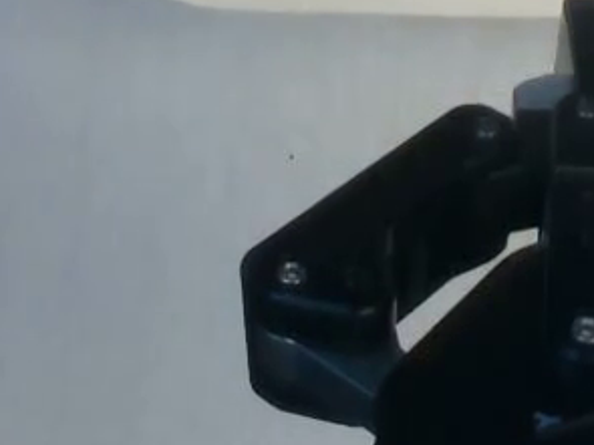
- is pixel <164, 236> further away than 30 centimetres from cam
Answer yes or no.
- Yes.
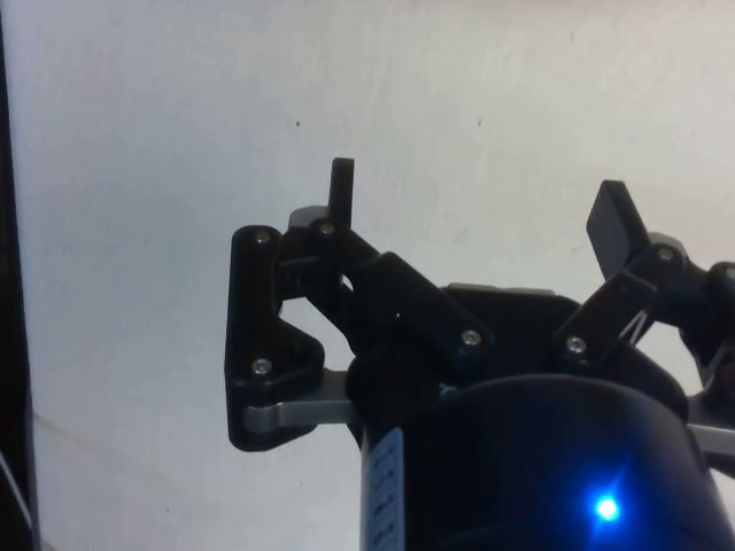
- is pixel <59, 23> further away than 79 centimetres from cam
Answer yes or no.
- No.
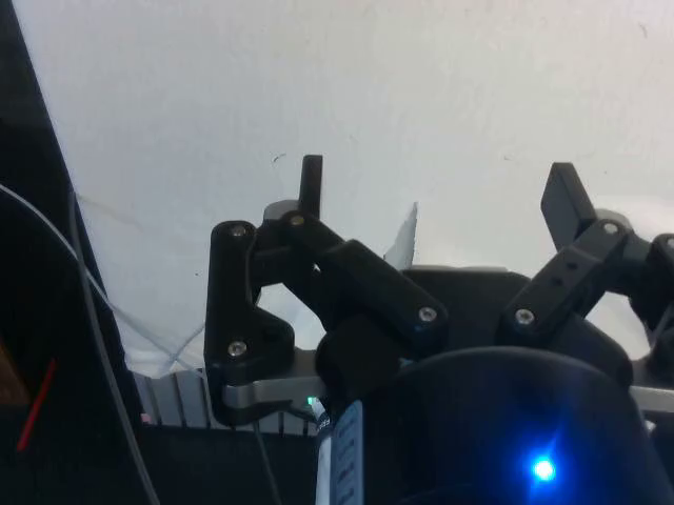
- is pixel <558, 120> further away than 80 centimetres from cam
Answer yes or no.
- No.
